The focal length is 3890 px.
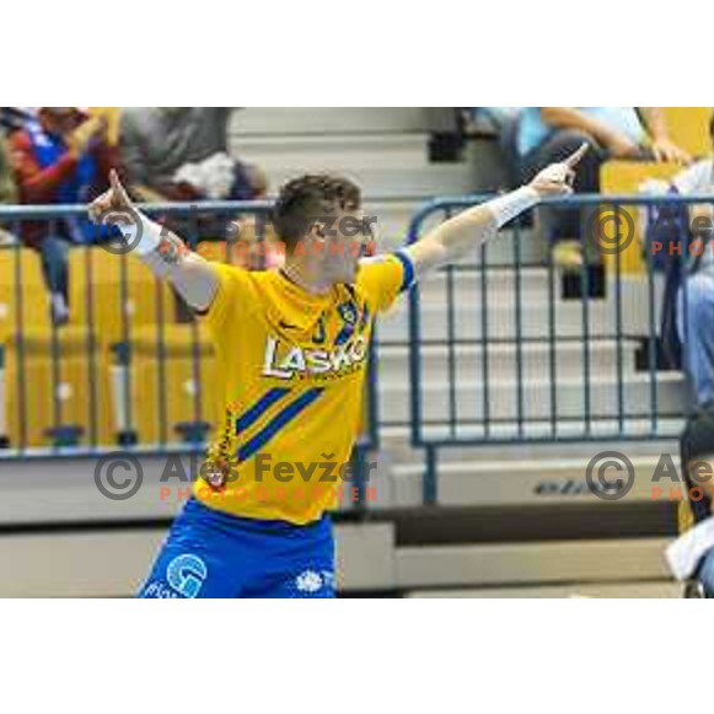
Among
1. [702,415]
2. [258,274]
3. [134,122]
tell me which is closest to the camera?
[258,274]

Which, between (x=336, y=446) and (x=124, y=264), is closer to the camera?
(x=336, y=446)

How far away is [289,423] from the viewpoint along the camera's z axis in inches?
357

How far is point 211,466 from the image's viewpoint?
9055 millimetres

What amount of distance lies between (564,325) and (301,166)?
2349mm

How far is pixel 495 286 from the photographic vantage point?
50.4 feet

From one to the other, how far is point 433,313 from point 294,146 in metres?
2.44

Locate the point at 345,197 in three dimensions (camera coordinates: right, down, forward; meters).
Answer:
(-0.03, -0.37, 8.98)

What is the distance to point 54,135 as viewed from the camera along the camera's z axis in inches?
628

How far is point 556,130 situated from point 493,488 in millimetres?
2028

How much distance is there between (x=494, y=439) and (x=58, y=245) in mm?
1834

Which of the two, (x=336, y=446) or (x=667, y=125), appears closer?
(x=336, y=446)

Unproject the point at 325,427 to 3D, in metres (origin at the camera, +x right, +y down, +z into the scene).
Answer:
(-0.08, 0.16, 9.15)

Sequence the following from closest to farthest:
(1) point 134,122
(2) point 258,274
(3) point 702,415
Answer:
(2) point 258,274 → (3) point 702,415 → (1) point 134,122

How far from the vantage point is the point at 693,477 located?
13.0 metres

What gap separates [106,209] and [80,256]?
6.00m

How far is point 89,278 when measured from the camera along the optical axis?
1407 cm

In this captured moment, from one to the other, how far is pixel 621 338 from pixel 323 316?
5601mm

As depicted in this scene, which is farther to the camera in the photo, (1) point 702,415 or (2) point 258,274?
(1) point 702,415

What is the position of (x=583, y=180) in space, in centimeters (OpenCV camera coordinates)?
(88, -69, 1523)

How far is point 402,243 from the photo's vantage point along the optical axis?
15156 millimetres

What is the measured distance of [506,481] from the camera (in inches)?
549

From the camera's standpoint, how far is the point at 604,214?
14788 mm
